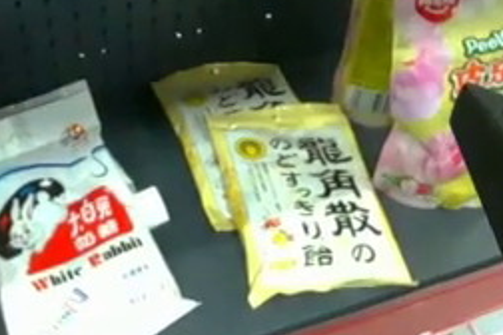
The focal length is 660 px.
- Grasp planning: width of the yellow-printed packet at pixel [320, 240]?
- about 12.5 centimetres
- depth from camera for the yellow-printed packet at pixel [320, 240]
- about 52.2 centimetres
